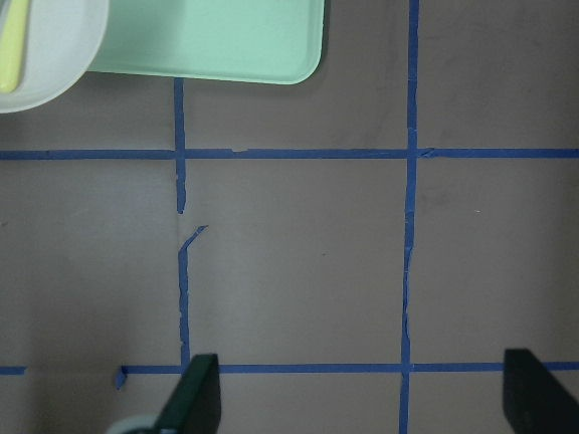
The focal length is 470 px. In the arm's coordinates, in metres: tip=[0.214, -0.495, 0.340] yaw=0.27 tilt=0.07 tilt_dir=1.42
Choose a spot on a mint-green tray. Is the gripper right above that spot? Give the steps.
Mint-green tray: pixel (231, 16)
Spot straight below the gripper: (329, 235)
Offset right in the picture: about -0.093 m
Offset up in the picture: about 0.223 m
Picture right, in the arm's axes = (cos(yaw), sin(yaw)) = (cos(0.27), sin(0.27)) = (0.964, 0.267)
Picture up, in the arm's axes = (-sin(yaw), cos(yaw)) = (-0.267, 0.964)
Move = offset right * picture right + offset up * picture up = -0.093 * (0.964, 0.267) + 0.223 * (-0.267, 0.964) = (-0.149, 0.190) m
Goal = tip + move = (0.214, -0.495) + (-0.149, 0.190) = (0.065, -0.305) m
Distance to move = sqrt((-0.149)^2 + 0.190^2) = 0.241 m
Lined up (within 0.02 m)? 0.241 >= 0.02, so no
